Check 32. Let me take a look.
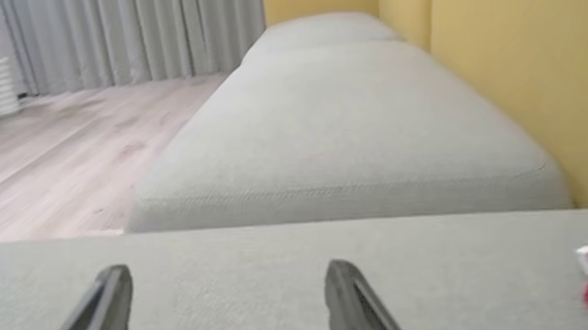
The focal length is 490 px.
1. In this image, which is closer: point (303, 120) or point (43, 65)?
Point (303, 120)
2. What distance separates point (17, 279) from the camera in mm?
Around 359 mm
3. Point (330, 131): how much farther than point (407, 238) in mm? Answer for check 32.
Around 323 mm
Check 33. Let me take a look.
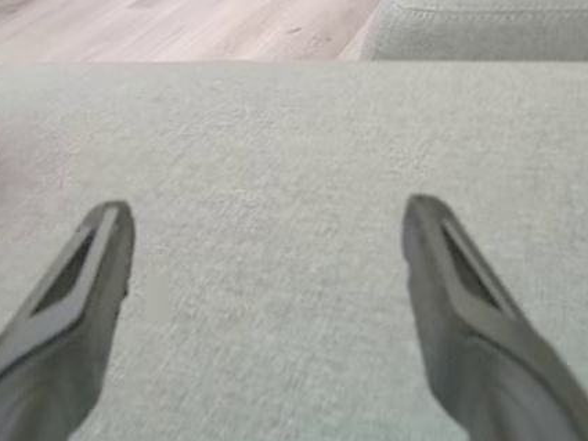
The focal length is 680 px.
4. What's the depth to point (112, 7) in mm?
Around 1802 mm
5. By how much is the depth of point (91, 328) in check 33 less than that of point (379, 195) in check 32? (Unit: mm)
516 mm
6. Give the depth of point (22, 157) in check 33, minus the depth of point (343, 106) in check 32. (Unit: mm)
-456 mm
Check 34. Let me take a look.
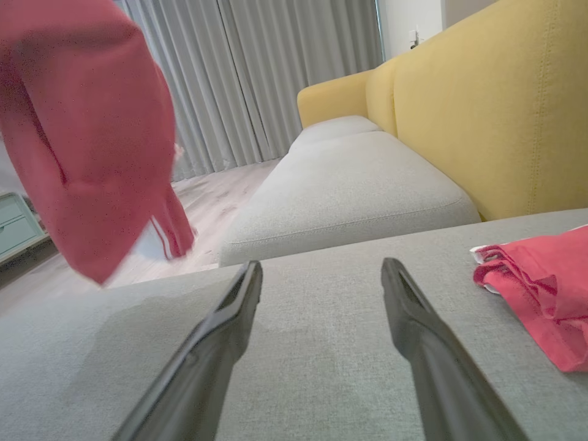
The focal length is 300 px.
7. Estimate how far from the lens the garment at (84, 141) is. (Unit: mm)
Around 241 mm
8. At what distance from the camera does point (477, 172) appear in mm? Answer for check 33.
Around 272 mm
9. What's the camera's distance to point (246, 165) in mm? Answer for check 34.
Around 3747 mm
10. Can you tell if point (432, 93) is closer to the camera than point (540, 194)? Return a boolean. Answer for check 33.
False
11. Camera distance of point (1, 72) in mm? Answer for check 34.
Around 223 mm
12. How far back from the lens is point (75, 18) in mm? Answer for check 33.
Around 1799 mm
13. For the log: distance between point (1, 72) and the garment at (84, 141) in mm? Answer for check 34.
Around 67 mm
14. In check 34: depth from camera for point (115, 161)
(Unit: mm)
Around 258 mm
